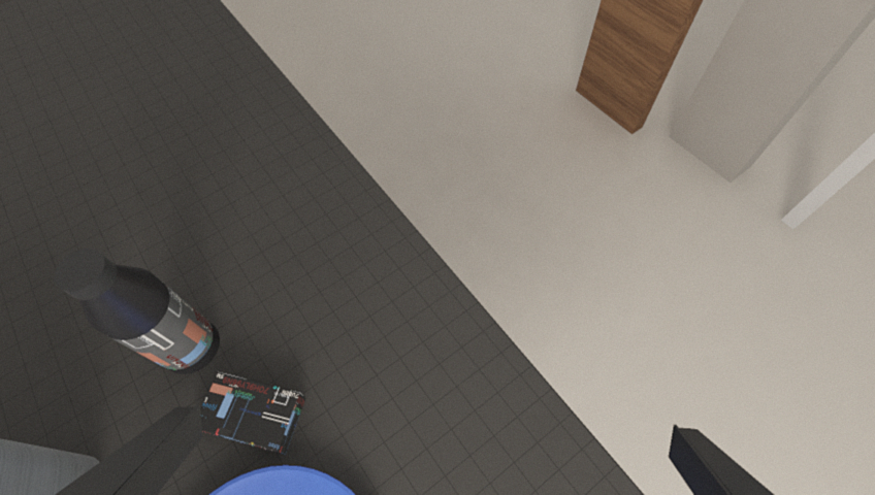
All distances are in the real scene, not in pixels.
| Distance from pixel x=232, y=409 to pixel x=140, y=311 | 4 inches |
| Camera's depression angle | 60° |
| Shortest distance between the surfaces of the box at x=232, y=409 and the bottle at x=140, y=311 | 1 inch |
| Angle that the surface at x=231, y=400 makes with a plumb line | 90° |
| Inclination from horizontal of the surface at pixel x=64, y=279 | 0° |
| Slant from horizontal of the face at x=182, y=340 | 90° |
